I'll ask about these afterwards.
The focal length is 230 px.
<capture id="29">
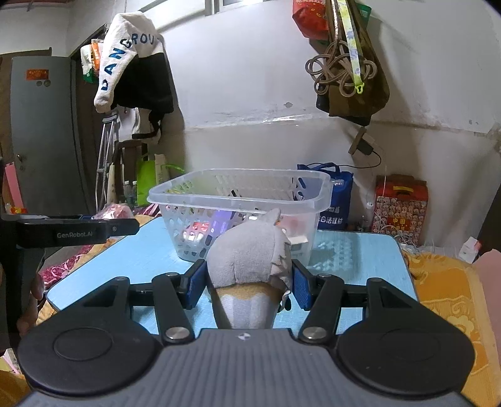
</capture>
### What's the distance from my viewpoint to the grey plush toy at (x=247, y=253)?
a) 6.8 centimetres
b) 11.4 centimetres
b

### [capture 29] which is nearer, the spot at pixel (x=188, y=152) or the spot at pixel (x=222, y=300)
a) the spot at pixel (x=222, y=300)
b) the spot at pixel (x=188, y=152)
a

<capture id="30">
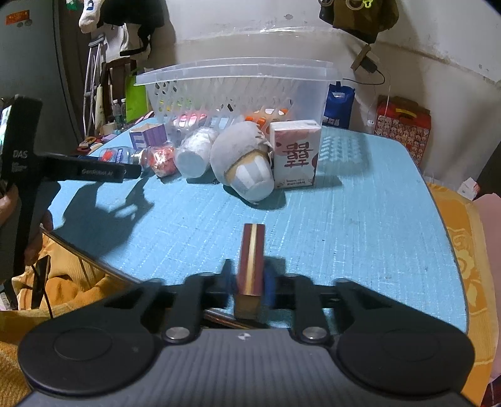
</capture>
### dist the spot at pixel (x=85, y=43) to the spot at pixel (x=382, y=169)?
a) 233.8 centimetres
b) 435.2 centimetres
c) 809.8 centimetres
a

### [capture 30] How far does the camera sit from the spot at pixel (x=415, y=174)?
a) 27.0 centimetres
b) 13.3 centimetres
a

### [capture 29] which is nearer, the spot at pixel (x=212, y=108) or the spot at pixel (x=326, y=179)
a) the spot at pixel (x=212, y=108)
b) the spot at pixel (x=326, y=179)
b

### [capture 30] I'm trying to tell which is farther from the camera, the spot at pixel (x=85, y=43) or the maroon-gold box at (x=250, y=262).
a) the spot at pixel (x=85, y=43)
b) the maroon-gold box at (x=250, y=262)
a

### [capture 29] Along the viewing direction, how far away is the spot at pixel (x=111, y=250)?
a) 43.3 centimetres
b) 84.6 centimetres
a

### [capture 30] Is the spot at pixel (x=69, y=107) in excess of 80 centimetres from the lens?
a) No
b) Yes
b

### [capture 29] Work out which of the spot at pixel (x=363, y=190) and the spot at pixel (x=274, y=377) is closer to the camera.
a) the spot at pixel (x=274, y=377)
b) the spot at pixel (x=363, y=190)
a

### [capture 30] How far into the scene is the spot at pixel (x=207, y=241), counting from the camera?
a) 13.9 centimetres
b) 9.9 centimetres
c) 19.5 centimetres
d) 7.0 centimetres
c

